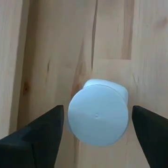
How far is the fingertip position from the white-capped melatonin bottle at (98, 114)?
0.007 meters
